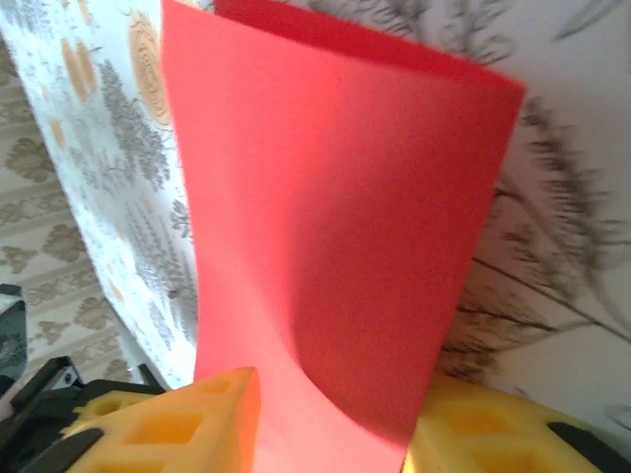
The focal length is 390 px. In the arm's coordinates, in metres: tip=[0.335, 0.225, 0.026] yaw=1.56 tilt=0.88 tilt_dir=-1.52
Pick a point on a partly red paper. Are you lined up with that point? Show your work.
Partly red paper: at (342, 147)
Spot straight below the gripper: (323, 382)
Offset right in the image: about 0.000 m
Offset up in the image: about 0.057 m
Image right, in the arm's axes = (cos(yaw), sin(yaw)) = (cos(1.56), sin(1.56)) = (0.011, 1.000)
Image up, in the arm's axes = (-sin(yaw), cos(yaw)) = (-1.000, 0.011)
Move = offset right * image right + offset up * image up = 0.000 * (0.011, 1.000) + 0.057 * (-1.000, 0.011) = (-0.057, 0.001) m
New position = tip + move = (0.335, 0.225) + (-0.057, 0.001) = (0.278, 0.226) m
Distance to move = sqrt((-0.057)^2 + 0.001^2) = 0.057 m
Lined up (within 0.02 m)? 0.057 >= 0.02, so no
